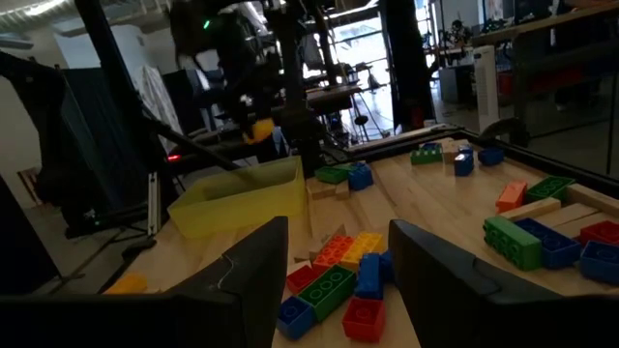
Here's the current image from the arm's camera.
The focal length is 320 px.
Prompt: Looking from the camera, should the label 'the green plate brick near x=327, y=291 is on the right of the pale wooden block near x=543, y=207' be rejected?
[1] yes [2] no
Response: 1

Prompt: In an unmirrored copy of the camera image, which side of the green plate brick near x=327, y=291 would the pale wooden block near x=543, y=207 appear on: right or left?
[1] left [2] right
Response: 2

